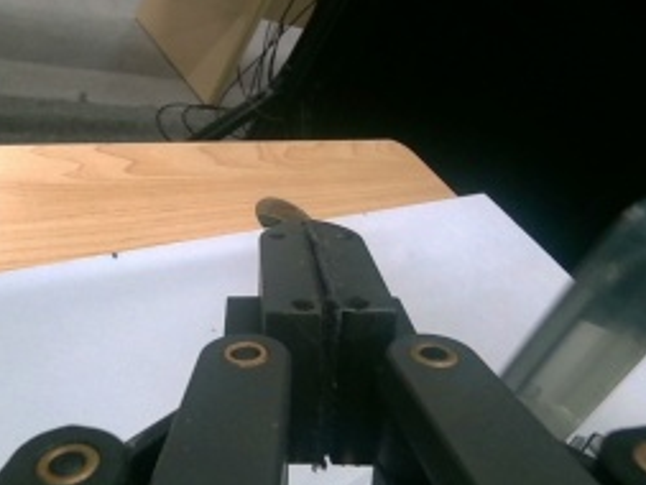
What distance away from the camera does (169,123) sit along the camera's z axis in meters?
1.686

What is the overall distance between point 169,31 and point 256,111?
0.681 metres

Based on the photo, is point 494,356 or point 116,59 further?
point 116,59

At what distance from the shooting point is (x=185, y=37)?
1.897 meters

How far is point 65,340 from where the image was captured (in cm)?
20.0

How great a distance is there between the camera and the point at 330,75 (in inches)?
54.34

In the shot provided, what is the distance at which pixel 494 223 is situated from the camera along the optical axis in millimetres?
510

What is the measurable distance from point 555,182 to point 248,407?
1.024 metres

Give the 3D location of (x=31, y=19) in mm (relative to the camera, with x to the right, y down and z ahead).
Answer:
(-933, -721, 1689)

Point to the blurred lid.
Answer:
[626, 299]

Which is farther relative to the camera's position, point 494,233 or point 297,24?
point 297,24

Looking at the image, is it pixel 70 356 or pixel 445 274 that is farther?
pixel 445 274

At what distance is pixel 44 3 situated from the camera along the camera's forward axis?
179.1cm

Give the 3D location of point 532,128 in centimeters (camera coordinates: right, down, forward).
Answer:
(35.8, -19.6, 102.2)

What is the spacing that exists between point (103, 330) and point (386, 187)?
331 millimetres

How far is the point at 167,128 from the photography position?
1652 millimetres

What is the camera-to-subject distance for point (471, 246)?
1.485ft
